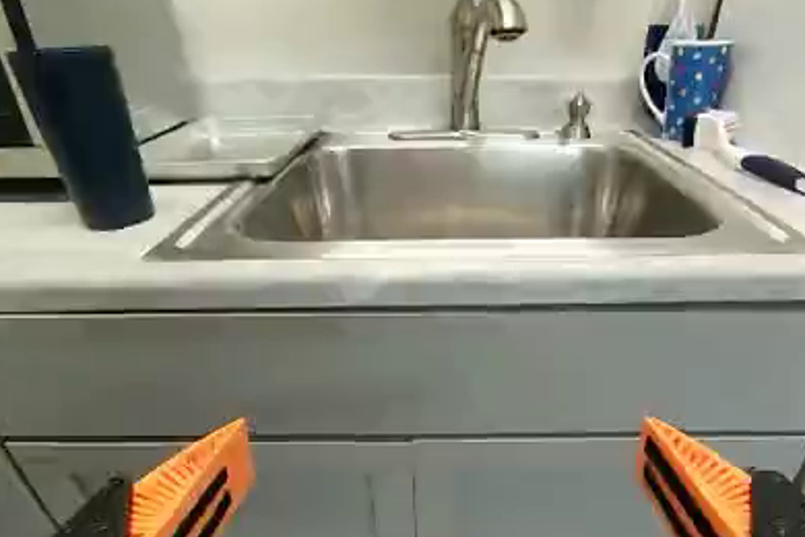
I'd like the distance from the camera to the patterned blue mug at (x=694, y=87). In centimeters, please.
77.0 cm

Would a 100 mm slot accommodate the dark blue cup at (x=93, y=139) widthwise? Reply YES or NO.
YES

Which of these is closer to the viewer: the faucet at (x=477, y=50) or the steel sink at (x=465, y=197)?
the faucet

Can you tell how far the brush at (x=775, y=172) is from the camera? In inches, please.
24.2 in

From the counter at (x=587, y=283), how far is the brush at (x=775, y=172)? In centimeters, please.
36.7 cm

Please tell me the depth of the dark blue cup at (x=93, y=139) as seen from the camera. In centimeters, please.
48.0 cm

